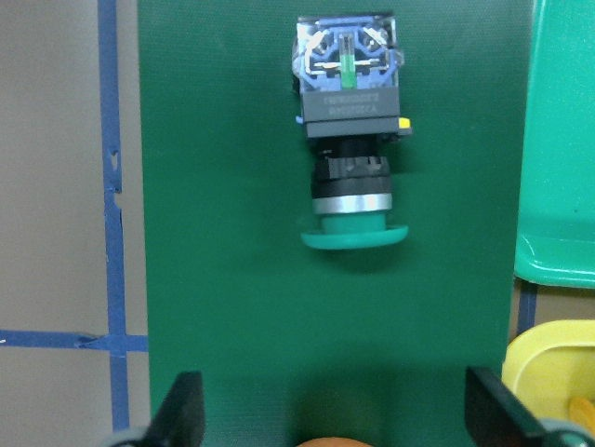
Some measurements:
For this image, is pixel <330, 159> less than 75 mm away from the camera? Answer: Nope
which one is more distant pixel <331, 124> or pixel <437, 304> Answer: pixel <437, 304>
If I'm looking through this camera, how far away is pixel <331, 266>? Use mm. Number only. Answer: 175
what's the real distance pixel <169, 114> to pixel <437, 304>
Use mm. Number only. Answer: 131
how far away is pixel <331, 266> from pixel <330, 159>
Use mm. Number only. Answer: 46
What's the z-distance of pixel <169, 114> from the camera? Use mm. Number only. Answer: 166
